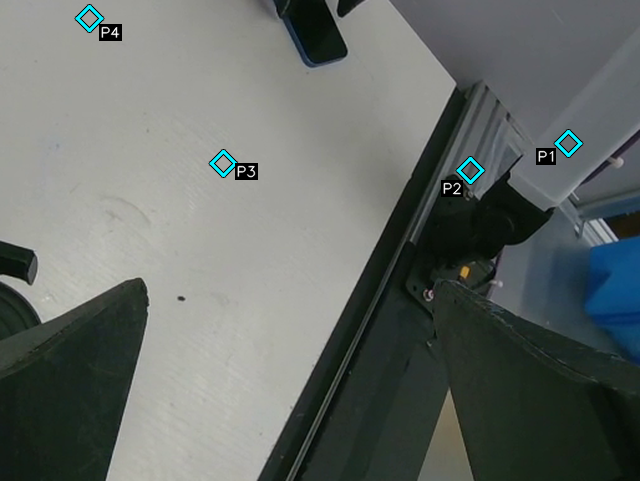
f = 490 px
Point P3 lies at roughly 460 millimeters from the camera.
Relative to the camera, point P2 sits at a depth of 697 millimeters.
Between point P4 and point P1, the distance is 438 millimeters.
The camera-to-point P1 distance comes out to 444 millimeters.
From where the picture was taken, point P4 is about 410 millimeters away.
